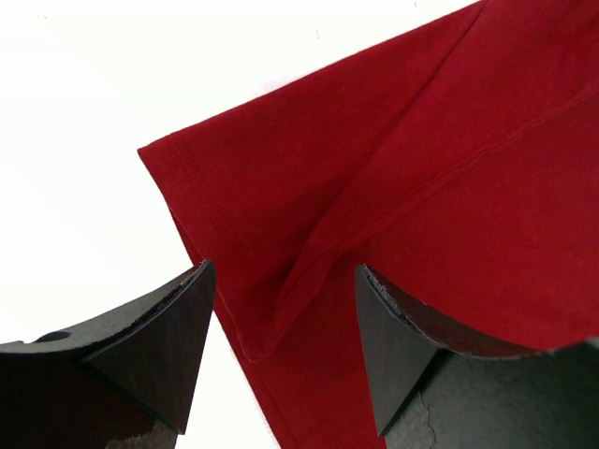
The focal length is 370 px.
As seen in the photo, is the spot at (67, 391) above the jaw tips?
Nope
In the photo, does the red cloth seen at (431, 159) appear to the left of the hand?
Nope
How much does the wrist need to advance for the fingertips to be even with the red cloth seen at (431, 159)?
91 millimeters
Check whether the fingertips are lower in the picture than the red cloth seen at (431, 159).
Yep
